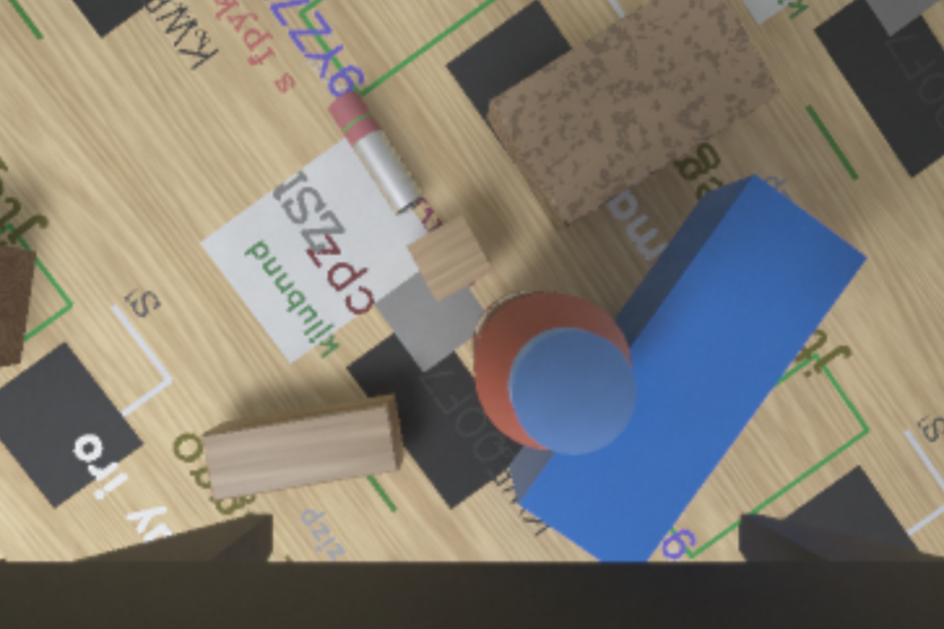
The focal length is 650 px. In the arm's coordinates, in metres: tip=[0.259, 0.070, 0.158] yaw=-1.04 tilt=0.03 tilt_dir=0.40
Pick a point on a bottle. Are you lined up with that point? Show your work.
Bottle: at (555, 372)
Where the gripper would land: (488, 418)
Error right in the picture ≈ 0.012 m
Error up in the picture ≈ 0.036 m
Picture right, in the arm's axes = (cos(yaw), sin(yaw)) = (cos(-1.04), sin(-1.04)) = (0.506, -0.862)
Picture up, in the arm's axes = (-sin(yaw), cos(yaw)) = (0.862, 0.506)
Move = error right * picture right + error up * picture up = 0.012 * (0.506, -0.862) + 0.036 * (0.862, 0.506) = (0.037, 0.008) m
New position = tip + move = (0.259, 0.070) + (0.037, 0.008) = (0.296, 0.078) m
Length of the move = sqrt(0.037^2 + 0.008^2) = 0.038 m
Lined up (within 0.02 m)? 0.038 >= 0.02, so no
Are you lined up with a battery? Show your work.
Battery: at (375, 152)
Where the gripper would land: (488, 418)
Error right in the picture ≈ -0.046 m
Error up in the picture ≈ 0.109 m
Picture right, in the arm's axes = (cos(yaw), sin(yaw)) = (cos(-1.04), sin(-1.04)) = (0.506, -0.862)
Picture up, in the arm's axes = (-sin(yaw), cos(yaw)) = (0.862, 0.506)
Move = error right * picture right + error up * picture up = -0.046 * (0.506, -0.862) + 0.109 * (0.862, 0.506) = (0.071, 0.095) m
New position = tip + move = (0.259, 0.070) + (0.071, 0.095) = (0.330, 0.165) m
Length of the move = sqrt(0.071^2 + 0.095^2) = 0.119 m
Lined up (within 0.02 m)? 0.119 >= 0.02, so no
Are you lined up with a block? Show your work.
Block: at (448, 258)
Where the gripper would land: (488, 418)
Error right in the picture ≈ -0.016 m
Error up in the picture ≈ 0.067 m
Picture right, in the arm's axes = (cos(yaw), sin(yaw)) = (cos(-1.04), sin(-1.04)) = (0.506, -0.862)
Picture up, in the arm's axes = (-sin(yaw), cos(yaw)) = (0.862, 0.506)
Move = error right * picture right + error up * picture up = -0.016 * (0.506, -0.862) + 0.067 * (0.862, 0.506) = (0.050, 0.048) m
New position = tip + move = (0.259, 0.070) + (0.050, 0.048) = (0.309, 0.118) m
Length of the move = sqrt(0.050^2 + 0.048^2) = 0.069 m
Lined up (within 0.02 m)? 0.069 >= 0.02, so no
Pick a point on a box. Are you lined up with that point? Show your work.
Box: at (630, 100)
Where the gripper would land: (488, 418)
Error right in the picture ≈ 0.052 m
Error up in the picture ≈ 0.127 m
Picture right, in the arm's axes = (cos(yaw), sin(yaw)) = (cos(-1.04), sin(-1.04)) = (0.506, -0.862)
Picture up, in the arm's axes = (-sin(yaw), cos(yaw)) = (0.862, 0.506)
Move = error right * picture right + error up * picture up = 0.052 * (0.506, -0.862) + 0.127 * (0.862, 0.506) = (0.136, 0.019) m
New position = tip + move = (0.259, 0.070) + (0.136, 0.019) = (0.395, 0.089) m
Length of the move = sqrt(0.136^2 + 0.019^2) = 0.137 m
Lined up (within 0.02 m)? 0.137 >= 0.02, so no
